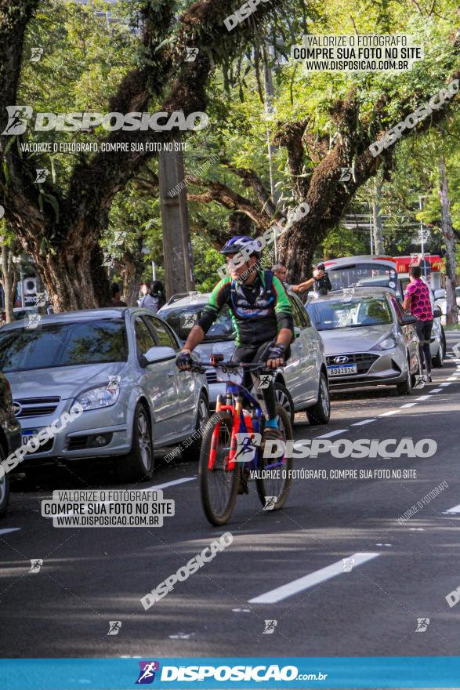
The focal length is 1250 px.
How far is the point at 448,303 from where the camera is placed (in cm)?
5594

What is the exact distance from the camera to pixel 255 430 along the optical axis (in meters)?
8.97

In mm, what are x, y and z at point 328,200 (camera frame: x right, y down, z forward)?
(2136, -3127, 27078)

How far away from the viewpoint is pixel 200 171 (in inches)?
1435

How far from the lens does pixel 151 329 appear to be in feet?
43.1

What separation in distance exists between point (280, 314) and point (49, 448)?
2805 millimetres

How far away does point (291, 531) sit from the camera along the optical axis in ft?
27.1

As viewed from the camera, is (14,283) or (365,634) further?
(14,283)

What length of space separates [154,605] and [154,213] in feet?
123

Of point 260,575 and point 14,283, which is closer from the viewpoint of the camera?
point 260,575

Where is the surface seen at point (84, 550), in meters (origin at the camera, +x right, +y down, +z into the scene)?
(-0.93, 1.31, 7.98)

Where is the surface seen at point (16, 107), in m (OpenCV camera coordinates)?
(-2.83, -3.15, 16.64)

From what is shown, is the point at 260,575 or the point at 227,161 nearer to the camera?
the point at 260,575

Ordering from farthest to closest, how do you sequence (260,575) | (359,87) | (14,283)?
(14,283) > (359,87) > (260,575)

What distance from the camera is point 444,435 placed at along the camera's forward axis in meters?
14.1

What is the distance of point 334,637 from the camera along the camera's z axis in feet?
17.6

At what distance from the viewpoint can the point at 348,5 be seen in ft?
99.7

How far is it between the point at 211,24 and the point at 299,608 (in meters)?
12.8

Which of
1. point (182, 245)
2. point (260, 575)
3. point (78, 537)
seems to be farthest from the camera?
point (182, 245)

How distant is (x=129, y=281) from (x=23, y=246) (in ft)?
117

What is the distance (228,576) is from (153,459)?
492 cm

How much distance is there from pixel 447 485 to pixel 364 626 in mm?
4794

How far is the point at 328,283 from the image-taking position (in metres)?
29.7
